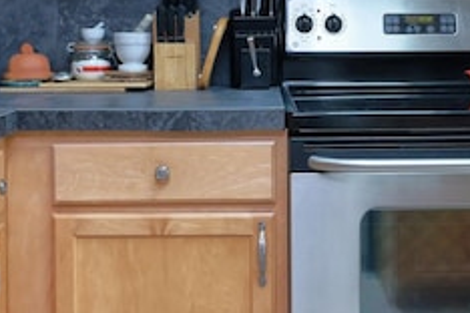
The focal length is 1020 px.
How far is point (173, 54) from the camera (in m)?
2.517
